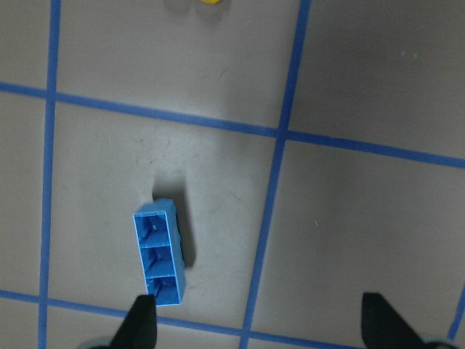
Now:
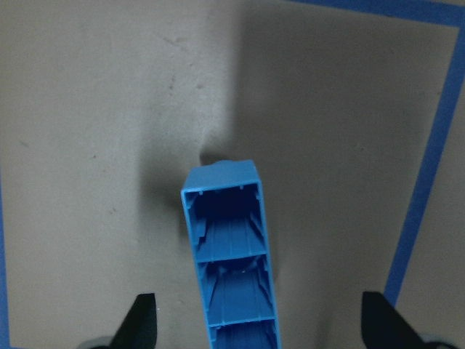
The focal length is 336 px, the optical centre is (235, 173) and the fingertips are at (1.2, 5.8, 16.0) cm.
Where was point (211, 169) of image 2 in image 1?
[153, 203]
